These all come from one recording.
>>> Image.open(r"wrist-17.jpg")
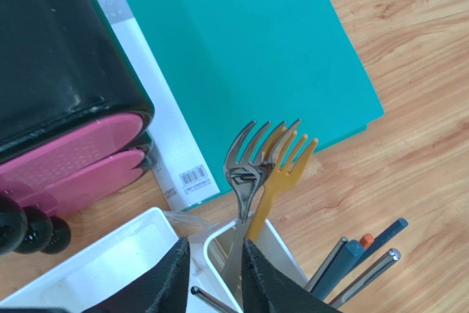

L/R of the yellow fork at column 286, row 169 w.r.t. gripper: right
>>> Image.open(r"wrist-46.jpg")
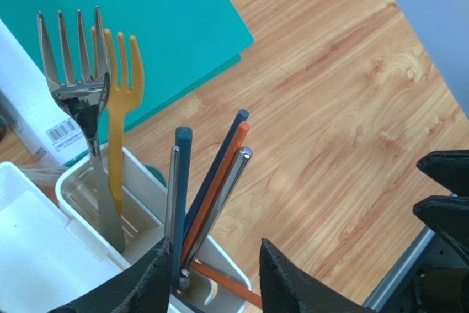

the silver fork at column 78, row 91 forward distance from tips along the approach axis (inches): 2.3
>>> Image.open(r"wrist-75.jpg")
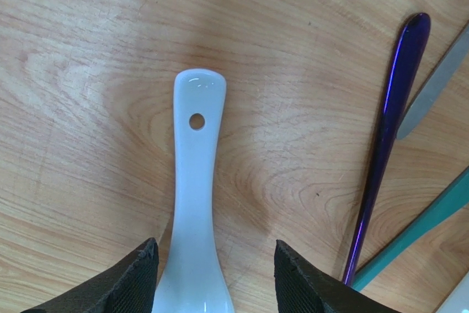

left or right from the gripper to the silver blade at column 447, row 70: right
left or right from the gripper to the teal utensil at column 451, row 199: right
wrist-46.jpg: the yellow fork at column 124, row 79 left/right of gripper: left
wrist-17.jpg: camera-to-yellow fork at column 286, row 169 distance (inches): 7.3
